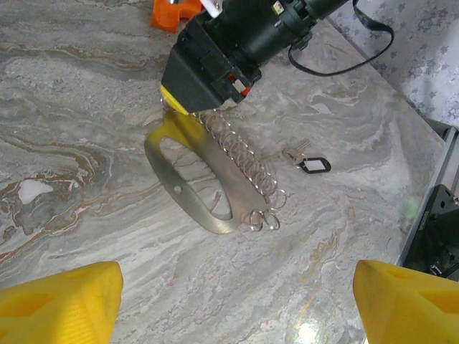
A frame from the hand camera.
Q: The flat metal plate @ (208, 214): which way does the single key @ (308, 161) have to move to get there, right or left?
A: left
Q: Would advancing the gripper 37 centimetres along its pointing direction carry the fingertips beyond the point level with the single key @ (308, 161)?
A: yep
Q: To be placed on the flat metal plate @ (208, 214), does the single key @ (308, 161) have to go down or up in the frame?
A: down
